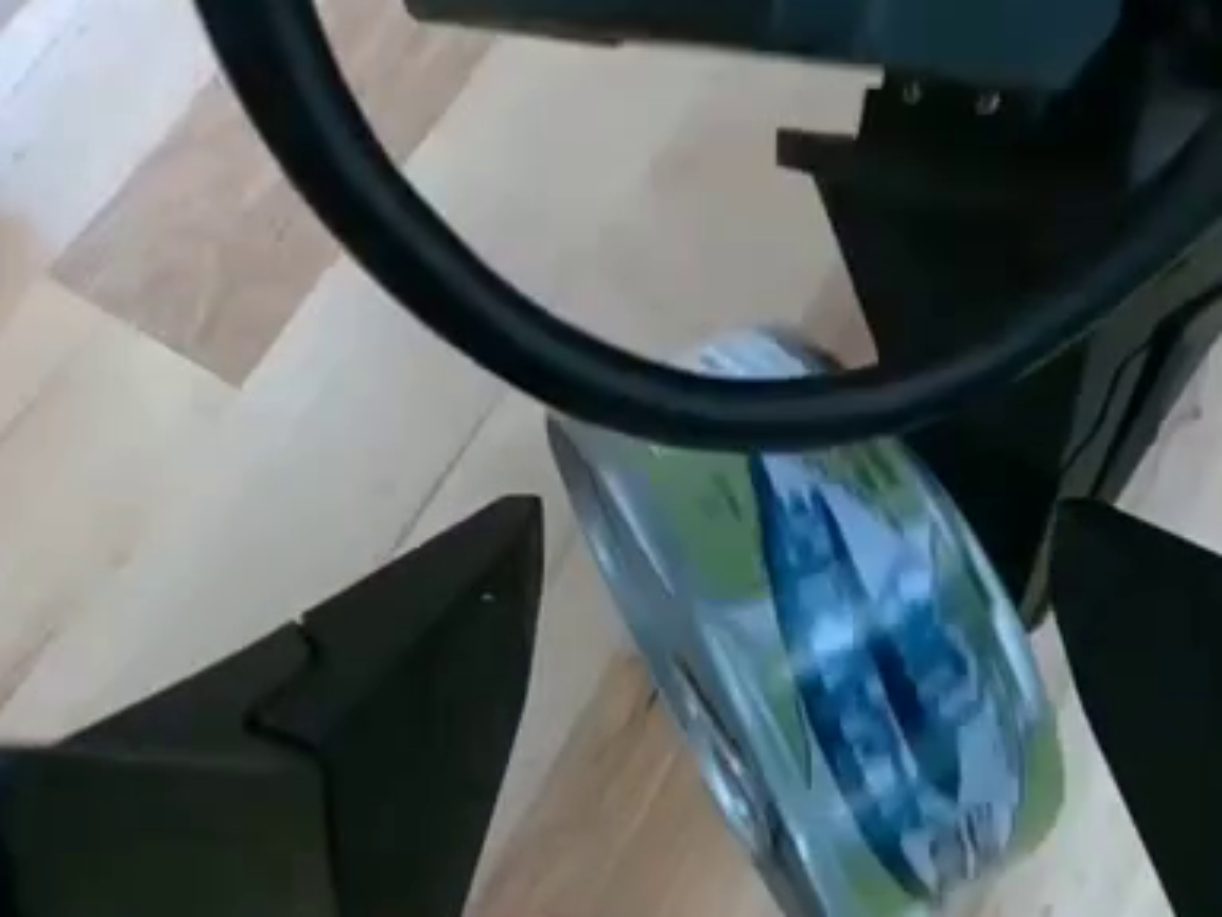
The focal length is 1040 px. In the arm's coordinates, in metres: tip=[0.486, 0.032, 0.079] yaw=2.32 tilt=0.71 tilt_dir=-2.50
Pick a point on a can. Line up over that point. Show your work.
Can: at (816, 609)
Spot straight below the gripper: (789, 550)
Gap right in the picture ≈ 0.003 m
Gap up in the picture ≈ -0.007 m
Picture right, in the arm's axes = (cos(yaw), sin(yaw)) = (cos(2.32), sin(2.32)) = (-0.681, 0.732)
Picture up, in the arm's axes = (-sin(yaw), cos(yaw)) = (-0.732, -0.681)
Move = gap right × picture right + gap up × picture up = 0.003 × (-0.681, 0.732) + (-0.007) × (-0.732, -0.681) = (0.003, 0.007) m
Goal = tip + move = (0.486, 0.032) + (0.003, 0.007) = (0.489, 0.039) m
Distance to move = √(0.003² + 0.007²) = 0.008 m
Lined up already (within 0.02 m)? 0.008 < 0.02, so yes
